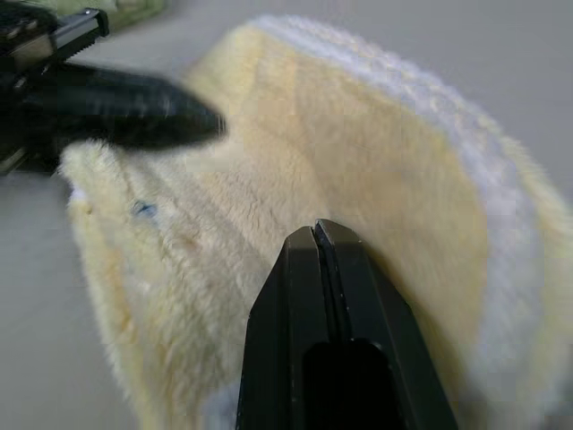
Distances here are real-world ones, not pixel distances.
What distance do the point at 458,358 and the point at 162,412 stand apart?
0.057m

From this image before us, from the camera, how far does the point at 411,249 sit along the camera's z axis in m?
0.080

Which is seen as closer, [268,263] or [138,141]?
[268,263]

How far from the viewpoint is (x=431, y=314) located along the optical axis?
72 millimetres

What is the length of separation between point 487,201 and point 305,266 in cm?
4.3

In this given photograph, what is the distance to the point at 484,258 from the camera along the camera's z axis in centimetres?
7.2

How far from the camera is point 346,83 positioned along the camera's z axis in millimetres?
116

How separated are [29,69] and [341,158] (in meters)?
0.114

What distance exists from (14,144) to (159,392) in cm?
11.6

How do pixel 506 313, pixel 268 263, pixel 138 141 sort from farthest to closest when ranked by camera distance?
pixel 138 141
pixel 268 263
pixel 506 313

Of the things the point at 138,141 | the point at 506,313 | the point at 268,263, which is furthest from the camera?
the point at 138,141

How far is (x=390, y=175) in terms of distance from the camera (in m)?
0.093

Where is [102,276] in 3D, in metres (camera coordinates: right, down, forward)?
(-0.047, 0.017, 0.091)

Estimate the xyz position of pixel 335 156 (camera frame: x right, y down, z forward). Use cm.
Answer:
(1.6, -1.7, 10.6)

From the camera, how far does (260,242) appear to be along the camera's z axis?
9.7cm

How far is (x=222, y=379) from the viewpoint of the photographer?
6.8cm

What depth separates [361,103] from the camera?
10.9cm

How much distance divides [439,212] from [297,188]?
0.041m

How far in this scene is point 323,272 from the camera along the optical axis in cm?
7.2

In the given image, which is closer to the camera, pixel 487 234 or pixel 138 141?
pixel 487 234

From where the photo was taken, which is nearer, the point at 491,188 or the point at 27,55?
the point at 491,188

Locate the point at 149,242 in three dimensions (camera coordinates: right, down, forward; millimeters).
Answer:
(-36, 8, 94)
